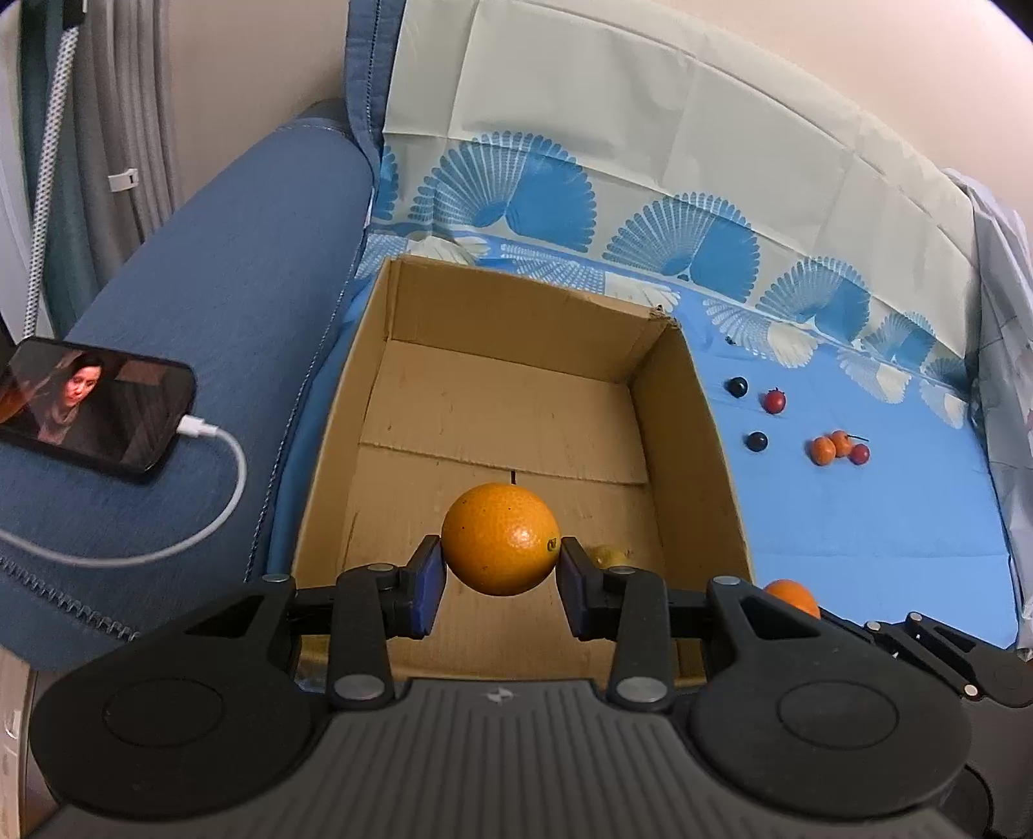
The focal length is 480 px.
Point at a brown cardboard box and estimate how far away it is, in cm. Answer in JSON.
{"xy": [475, 377], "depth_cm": 46.2}
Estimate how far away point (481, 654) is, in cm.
30.7
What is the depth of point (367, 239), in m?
0.585
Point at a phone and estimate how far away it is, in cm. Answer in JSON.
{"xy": [116, 412], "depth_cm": 19.7}
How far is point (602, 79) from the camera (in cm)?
49.3
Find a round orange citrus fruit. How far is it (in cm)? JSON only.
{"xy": [500, 534], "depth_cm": 13.2}
